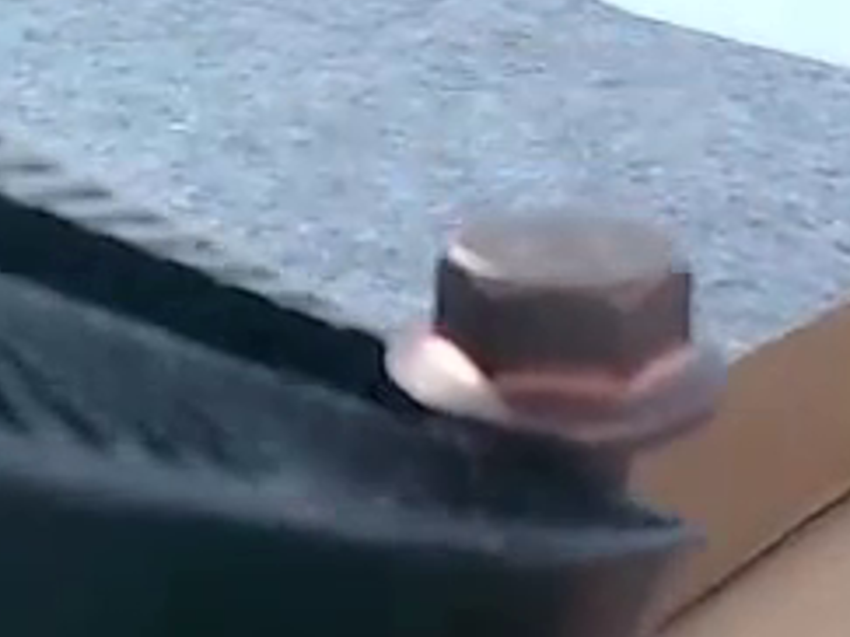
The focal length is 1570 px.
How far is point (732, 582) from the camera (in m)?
0.241
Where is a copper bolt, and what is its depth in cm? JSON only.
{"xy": [557, 337], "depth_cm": 8.1}
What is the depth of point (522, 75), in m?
0.429
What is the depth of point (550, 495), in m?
0.081
